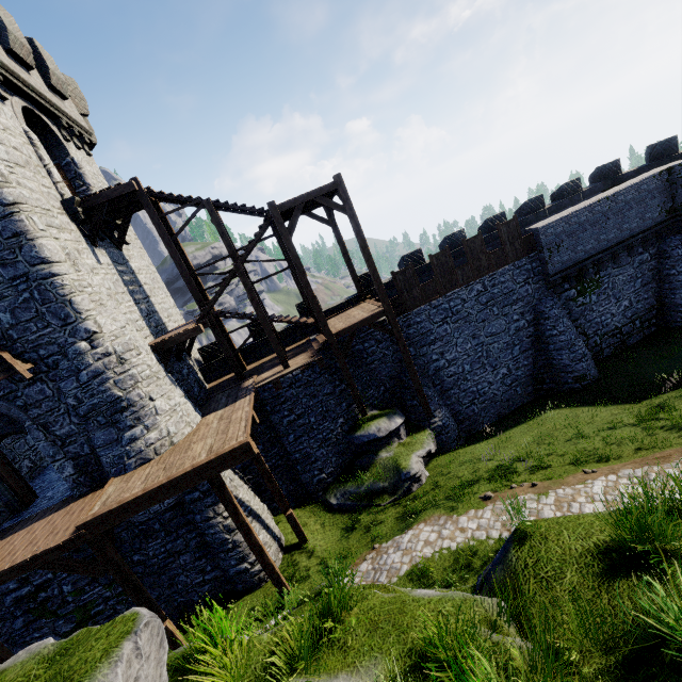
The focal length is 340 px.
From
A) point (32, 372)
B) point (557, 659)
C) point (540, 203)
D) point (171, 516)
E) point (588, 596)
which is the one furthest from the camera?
point (540, 203)

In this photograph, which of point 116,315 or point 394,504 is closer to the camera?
point 116,315

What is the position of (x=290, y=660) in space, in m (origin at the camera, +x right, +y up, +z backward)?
(-0.70, -4.43, -4.74)

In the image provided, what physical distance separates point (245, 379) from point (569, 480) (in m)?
13.4

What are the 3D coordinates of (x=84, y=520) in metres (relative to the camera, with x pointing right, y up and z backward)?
(-7.13, -4.99, -9.48)

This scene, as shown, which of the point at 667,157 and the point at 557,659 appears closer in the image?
the point at 557,659

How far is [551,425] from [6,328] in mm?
21694

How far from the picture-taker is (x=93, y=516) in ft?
31.2

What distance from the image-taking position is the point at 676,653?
3.41 meters

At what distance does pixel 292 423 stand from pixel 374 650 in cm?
1124

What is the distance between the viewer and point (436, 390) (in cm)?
1827

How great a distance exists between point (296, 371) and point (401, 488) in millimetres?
6856

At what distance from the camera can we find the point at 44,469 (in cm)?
1648

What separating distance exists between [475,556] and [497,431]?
29.4 feet

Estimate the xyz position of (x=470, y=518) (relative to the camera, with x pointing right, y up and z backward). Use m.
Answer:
(4.28, -5.87, -11.28)

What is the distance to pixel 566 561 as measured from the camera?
16.0 feet

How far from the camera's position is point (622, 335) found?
66.1ft

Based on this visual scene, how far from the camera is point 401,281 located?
16.6 meters

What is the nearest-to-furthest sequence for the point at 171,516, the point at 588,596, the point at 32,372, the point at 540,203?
the point at 588,596, the point at 32,372, the point at 171,516, the point at 540,203

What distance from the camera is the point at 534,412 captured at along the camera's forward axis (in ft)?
54.6

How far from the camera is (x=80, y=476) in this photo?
11.8 m

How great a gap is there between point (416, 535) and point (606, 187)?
24642mm

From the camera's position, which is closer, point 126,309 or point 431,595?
point 431,595
